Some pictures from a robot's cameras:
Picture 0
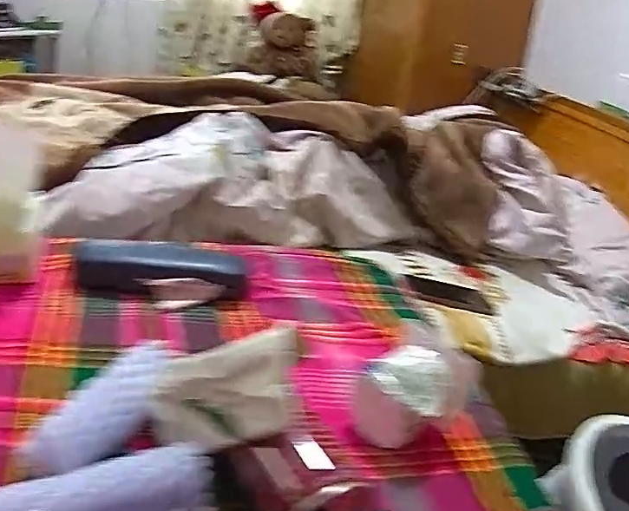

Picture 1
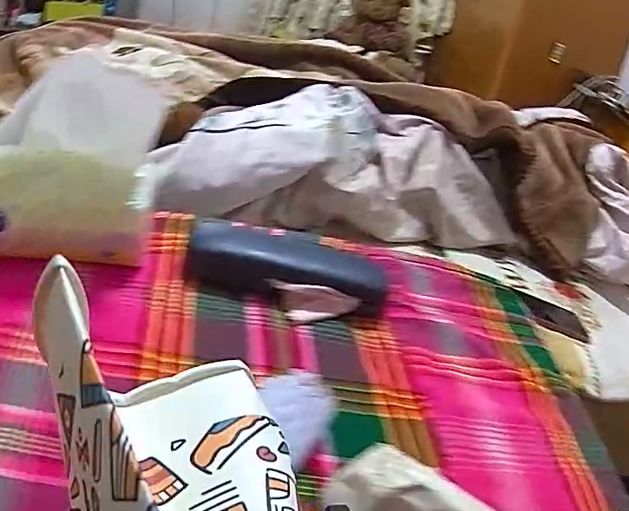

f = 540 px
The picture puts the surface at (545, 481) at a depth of 286 mm.
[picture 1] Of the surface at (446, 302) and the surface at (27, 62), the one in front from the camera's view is the surface at (446, 302).
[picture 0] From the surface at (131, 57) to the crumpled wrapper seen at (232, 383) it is 2624 mm.
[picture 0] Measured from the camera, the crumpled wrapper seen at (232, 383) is 236 mm away.
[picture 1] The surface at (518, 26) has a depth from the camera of 1812 mm.
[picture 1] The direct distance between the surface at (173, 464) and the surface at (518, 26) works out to 2127 mm.
